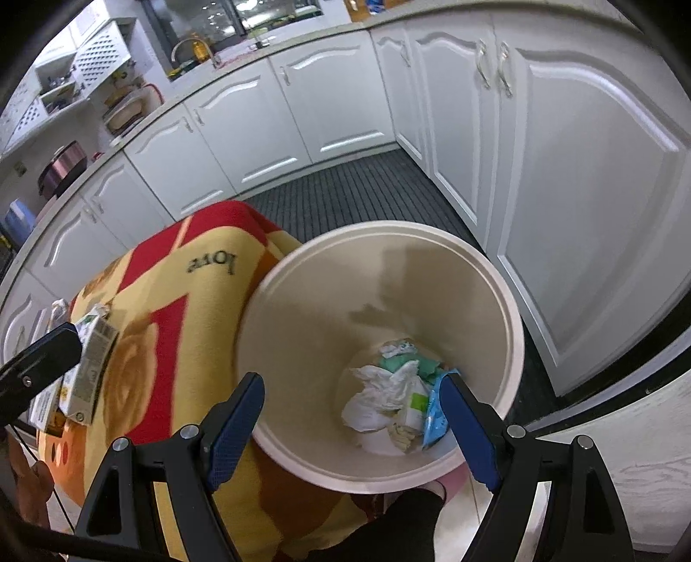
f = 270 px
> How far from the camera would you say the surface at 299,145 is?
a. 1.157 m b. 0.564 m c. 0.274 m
a
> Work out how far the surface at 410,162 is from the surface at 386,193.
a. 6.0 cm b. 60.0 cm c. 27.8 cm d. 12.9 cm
c
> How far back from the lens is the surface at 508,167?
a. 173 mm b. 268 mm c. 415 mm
c
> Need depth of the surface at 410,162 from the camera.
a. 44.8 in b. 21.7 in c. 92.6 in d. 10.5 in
a
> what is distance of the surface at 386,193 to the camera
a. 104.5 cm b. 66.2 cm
a
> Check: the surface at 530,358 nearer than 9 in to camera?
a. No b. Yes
a
